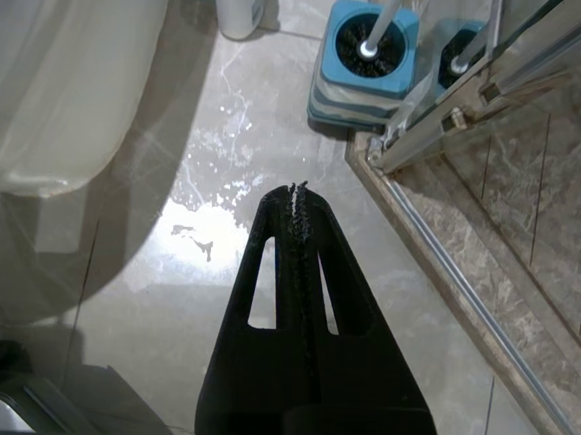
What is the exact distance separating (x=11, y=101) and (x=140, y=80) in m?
0.317

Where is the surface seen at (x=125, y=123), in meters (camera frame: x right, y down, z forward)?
(-0.235, -0.132, 0.597)

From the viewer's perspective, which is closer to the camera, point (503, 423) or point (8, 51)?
point (8, 51)

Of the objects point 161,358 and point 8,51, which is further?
point 161,358

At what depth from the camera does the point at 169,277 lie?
0.600 m

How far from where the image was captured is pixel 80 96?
18.29 inches

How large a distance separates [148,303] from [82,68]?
0.320 m

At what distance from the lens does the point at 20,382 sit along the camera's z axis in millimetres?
370

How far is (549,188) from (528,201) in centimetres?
3.5

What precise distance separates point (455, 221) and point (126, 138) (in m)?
0.472

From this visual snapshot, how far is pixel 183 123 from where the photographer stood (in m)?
0.627

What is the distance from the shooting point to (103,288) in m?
0.593

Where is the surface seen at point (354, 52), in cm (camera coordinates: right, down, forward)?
(6.8, -18.4, 49.6)

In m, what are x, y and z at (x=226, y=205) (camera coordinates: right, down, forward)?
(-0.095, -0.017, 0.618)

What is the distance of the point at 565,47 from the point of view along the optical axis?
263 millimetres

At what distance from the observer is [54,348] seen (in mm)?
576

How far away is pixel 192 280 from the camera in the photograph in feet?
1.973

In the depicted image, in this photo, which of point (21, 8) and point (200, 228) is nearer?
point (21, 8)

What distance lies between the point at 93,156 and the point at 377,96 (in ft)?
1.221

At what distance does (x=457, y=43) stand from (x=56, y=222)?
0.548 m

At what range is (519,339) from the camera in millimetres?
587
